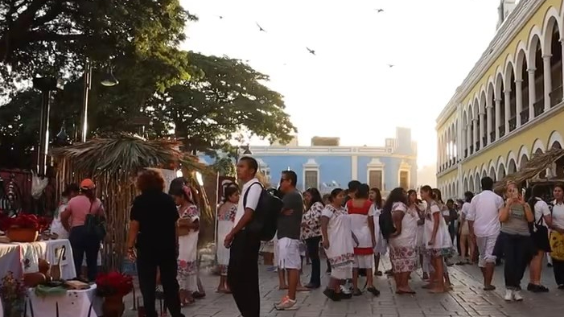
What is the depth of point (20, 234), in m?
8.000
